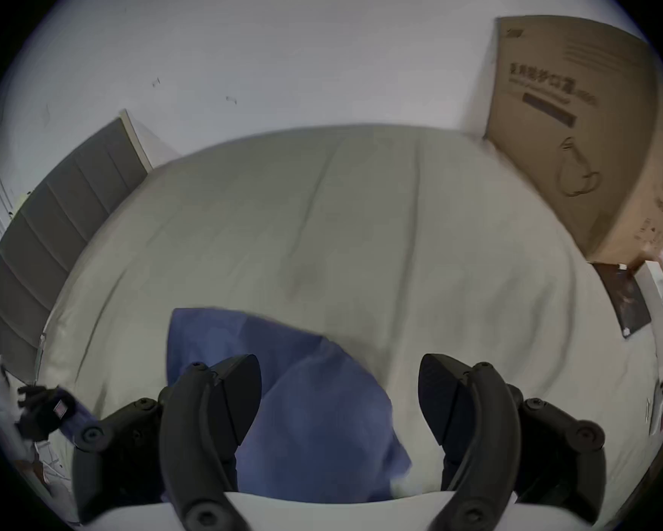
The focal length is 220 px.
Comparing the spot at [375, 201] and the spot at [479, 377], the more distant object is the spot at [375, 201].
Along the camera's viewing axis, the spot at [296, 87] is 0.546 m out.
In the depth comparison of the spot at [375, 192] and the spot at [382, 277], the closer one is the spot at [382, 277].
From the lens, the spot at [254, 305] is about 0.226 m away.
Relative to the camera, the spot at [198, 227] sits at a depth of 0.328 m.
